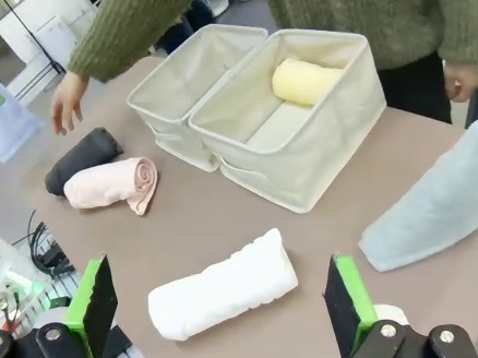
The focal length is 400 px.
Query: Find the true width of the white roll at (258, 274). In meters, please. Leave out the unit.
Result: 0.076
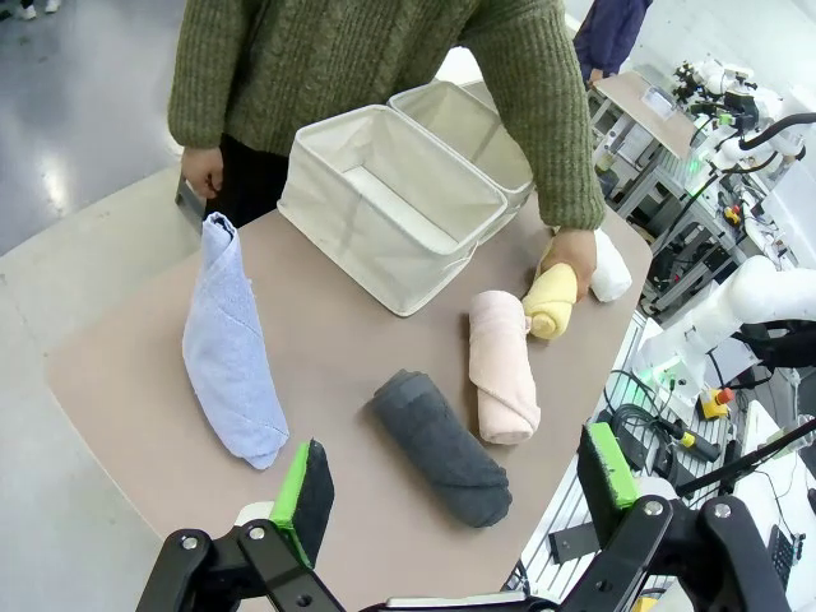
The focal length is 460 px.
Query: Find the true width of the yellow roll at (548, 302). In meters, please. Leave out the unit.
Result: 0.074
